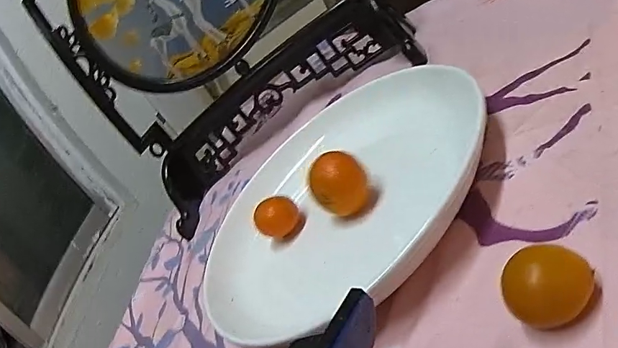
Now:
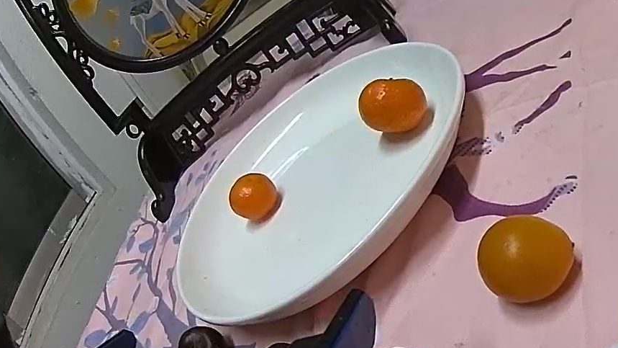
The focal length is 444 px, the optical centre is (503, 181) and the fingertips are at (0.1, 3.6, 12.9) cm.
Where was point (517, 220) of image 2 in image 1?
[539, 248]
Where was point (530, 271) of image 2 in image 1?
[550, 297]
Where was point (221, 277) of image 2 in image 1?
[248, 299]
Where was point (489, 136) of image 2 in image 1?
[511, 160]
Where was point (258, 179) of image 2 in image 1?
[282, 201]
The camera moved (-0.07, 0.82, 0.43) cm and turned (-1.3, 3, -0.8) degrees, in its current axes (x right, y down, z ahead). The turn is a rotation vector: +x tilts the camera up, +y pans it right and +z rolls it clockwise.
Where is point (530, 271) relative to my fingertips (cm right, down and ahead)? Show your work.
In image 1: (550, 297)
Lens distortion: too large to triangulate
Estimated depth ~ 16.7 cm
Right of the camera = (x - centre x) * depth / focal length = (530 - 503) * 16.7 / 444 = 1.0 cm
Down from the camera = (y - centre y) * depth / focal length = (271 - 181) * 16.7 / 444 = 3.4 cm
From the fingertips = (right, down, depth) - fingertips = (1.0, 3.4, 16.7) - (0.1, 3.6, 12.9) = (0.9, -0.2, 3.8) cm
Between the fingers? no
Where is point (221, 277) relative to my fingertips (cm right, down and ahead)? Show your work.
In image 1: (248, 299)
Lens distortion: too large to triangulate
Estimated depth ~ 27.0 cm
Right of the camera ~ -20.5 cm
Down from the camera ~ 7.0 cm
From the fingertips = (right, down, depth) - fingertips = (-20.5, 7.0, 27.0) - (0.1, 3.6, 12.9) = (-20.6, 3.4, 14.1) cm
Between the fingers? no
